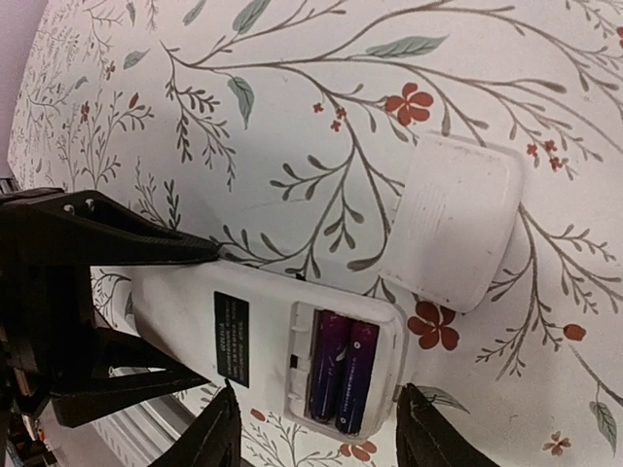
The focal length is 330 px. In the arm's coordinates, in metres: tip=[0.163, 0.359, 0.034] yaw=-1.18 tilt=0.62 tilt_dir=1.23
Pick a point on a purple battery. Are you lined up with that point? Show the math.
Purple battery: at (364, 335)
Going straight down, the gripper lands at: (333, 385)
Error right in the image ~ 0.010 m
Error up in the image ~ 0.020 m
Image right, in the arm's axes = (cos(yaw), sin(yaw)) = (cos(-1.18), sin(-1.18)) = (0.381, -0.925)
Image up, in the arm's axes = (-sin(yaw), cos(yaw)) = (0.925, 0.381)
Move = error right * image right + error up * image up = 0.010 * (0.381, -0.925) + 0.020 * (0.925, 0.381) = (0.022, -0.002) m
New position = tip + move = (0.163, 0.359) + (0.022, -0.002) = (0.185, 0.357) m
Distance to move = sqrt(0.022**2 + (-0.002)**2) = 0.022 m
Lined up (within 0.02 m)? 0.022 >= 0.02, so no
